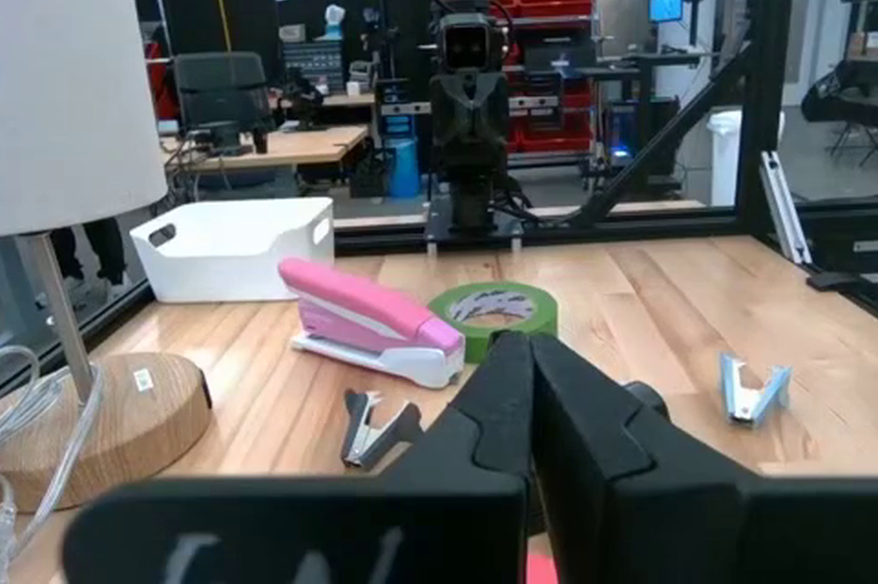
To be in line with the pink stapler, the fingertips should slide 9 centimetres left.
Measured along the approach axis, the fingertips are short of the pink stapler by 33 centimetres.
